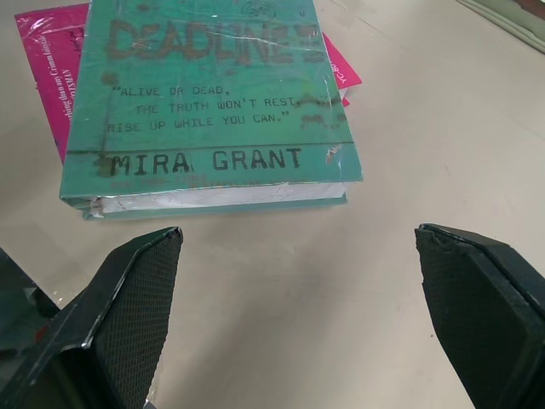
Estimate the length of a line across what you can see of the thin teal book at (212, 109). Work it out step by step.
Actual size ≈ 15.9 cm
Opposite edges: (74, 109), (343, 109)
Size in the image = 343 - 74 = 269 px
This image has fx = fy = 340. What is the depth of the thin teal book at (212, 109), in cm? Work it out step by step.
Depth = focal length · actual size / size in the image = 340 · 15.9 / 269 = 20.1 cm
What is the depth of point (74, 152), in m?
0.174
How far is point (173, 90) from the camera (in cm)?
19.6
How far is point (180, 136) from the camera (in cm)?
18.5
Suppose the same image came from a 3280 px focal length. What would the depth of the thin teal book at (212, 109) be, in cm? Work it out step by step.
Depth = focal length · actual size / size in the image = 3280 · 15.9 / 269 = 193.9 cm
